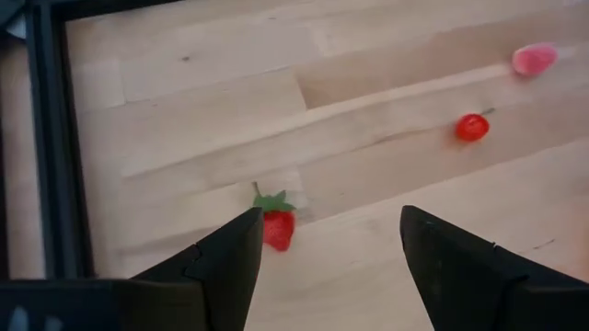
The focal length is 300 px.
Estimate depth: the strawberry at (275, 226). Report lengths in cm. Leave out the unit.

21.6

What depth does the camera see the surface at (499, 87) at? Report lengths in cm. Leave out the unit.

29.0

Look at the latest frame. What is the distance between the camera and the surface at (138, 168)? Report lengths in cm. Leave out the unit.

23.3

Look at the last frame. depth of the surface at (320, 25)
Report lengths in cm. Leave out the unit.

28.9

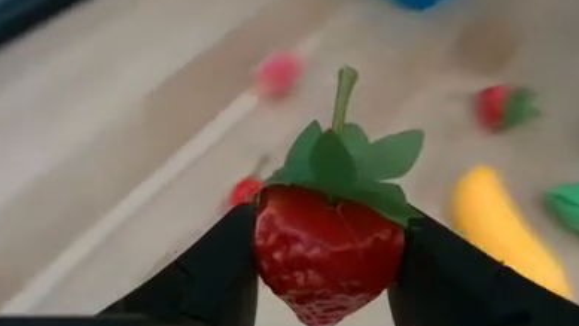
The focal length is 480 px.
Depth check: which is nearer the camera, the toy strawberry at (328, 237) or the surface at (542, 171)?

toy strawberry at (328, 237)

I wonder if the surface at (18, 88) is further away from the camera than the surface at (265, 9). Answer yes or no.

no

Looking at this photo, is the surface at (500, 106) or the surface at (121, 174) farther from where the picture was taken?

surface at (500, 106)

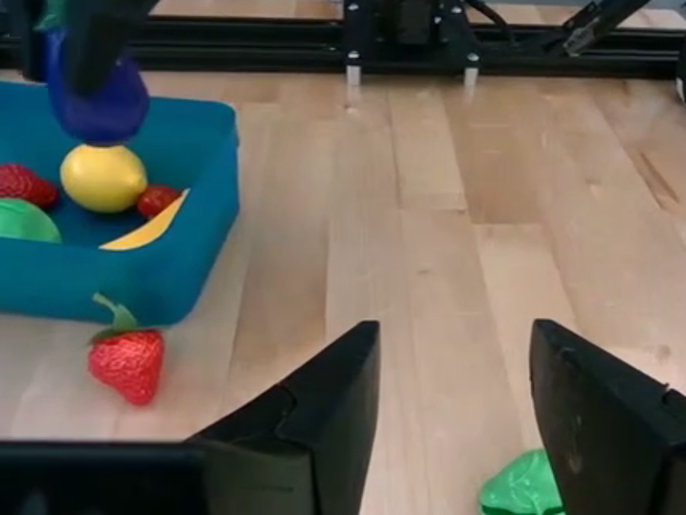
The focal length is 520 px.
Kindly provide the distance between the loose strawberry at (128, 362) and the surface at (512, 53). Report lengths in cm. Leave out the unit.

40.4

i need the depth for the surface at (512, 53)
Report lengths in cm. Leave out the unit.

45.8

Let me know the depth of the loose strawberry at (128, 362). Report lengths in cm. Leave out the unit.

24.3

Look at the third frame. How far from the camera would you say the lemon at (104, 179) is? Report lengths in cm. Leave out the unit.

31.8

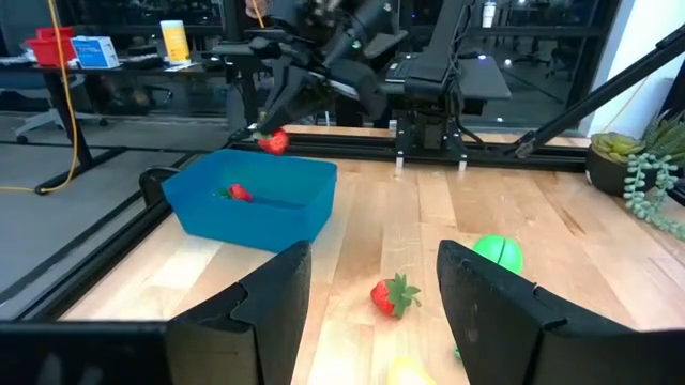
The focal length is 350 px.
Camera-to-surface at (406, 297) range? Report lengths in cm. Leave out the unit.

31.0

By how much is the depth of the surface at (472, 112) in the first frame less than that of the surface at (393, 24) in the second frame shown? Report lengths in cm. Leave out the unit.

13.3

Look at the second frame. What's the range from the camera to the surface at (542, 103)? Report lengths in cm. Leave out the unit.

39.2

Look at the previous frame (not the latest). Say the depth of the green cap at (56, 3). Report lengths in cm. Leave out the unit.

20.6

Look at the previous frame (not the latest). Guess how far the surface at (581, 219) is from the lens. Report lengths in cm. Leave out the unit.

33.2

